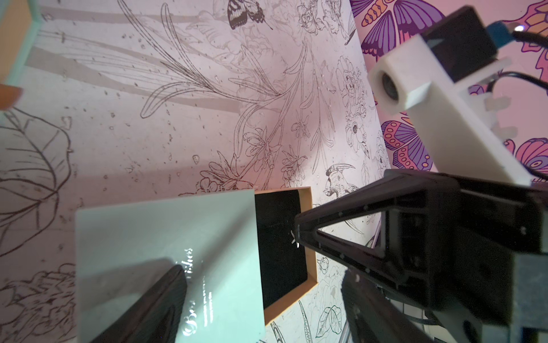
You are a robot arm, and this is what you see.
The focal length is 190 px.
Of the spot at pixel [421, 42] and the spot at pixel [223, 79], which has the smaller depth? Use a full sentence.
Between the spot at pixel [421, 42] and the spot at pixel [223, 79], the one more in the foreground is the spot at pixel [421, 42].
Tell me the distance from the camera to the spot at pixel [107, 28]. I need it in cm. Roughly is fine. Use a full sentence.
Along the camera's viewing axis, the spot at pixel [107, 28] is 12cm out.
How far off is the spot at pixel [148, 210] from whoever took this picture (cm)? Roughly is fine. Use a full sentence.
Measured from the camera, the spot at pixel [148, 210] is 9cm away.
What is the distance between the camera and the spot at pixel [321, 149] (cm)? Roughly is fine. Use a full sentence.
The picture puts the spot at pixel [321, 149] at a depth of 28cm.
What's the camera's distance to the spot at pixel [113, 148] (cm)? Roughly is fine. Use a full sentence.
Measured from the camera, the spot at pixel [113, 148] is 11cm away.
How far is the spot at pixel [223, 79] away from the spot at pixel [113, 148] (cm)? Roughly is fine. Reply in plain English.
Straight-line distance, the spot at pixel [223, 79] to the spot at pixel [113, 148]: 10cm.
